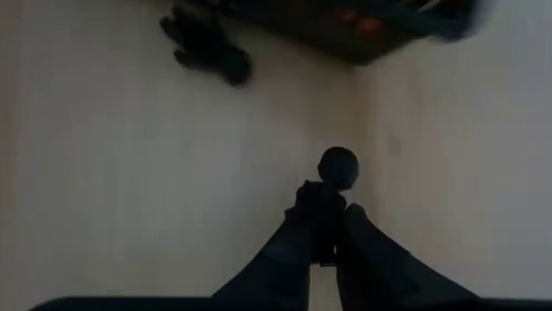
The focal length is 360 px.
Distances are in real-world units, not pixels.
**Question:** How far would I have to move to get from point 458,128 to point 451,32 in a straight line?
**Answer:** That's roughly 6 centimetres.

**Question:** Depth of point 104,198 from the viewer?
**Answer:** Looks like 12 centimetres.

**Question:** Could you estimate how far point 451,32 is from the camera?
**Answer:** The depth is 8 centimetres.

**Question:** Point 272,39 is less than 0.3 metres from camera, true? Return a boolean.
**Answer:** true

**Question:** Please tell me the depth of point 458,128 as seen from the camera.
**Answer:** 13 centimetres.

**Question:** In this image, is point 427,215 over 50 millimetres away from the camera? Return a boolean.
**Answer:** true

